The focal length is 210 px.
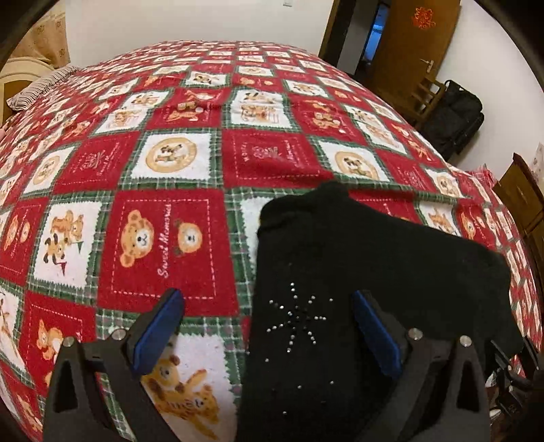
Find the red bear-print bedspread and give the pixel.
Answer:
[163, 224]

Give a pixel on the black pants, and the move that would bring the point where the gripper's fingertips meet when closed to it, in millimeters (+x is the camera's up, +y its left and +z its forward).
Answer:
(357, 269), offset (10, -62, 0)

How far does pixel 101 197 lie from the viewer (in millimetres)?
138

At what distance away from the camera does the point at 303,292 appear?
0.121 meters

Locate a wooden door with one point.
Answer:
(408, 44)

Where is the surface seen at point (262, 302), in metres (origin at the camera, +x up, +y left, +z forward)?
(-0.041, 0.002, 0.117)

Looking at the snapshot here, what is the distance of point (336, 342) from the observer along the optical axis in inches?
4.02

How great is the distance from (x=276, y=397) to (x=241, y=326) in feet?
0.150

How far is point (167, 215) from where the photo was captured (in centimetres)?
14.0

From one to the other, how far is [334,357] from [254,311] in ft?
0.177

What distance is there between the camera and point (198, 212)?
0.476ft

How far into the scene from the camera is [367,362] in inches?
3.63

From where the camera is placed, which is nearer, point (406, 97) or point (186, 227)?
point (186, 227)

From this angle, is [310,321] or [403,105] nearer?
[310,321]

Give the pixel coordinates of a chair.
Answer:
(425,99)

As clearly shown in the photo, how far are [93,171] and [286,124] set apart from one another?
8.92 inches

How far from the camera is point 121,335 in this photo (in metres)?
0.063

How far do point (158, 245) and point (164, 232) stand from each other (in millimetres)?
11

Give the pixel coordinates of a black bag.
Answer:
[456,116]

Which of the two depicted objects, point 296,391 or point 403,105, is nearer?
point 296,391

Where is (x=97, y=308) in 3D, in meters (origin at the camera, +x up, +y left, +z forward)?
(-0.049, 0.109, 0.095)

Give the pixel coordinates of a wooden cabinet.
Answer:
(524, 201)

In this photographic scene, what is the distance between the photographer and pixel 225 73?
330 millimetres
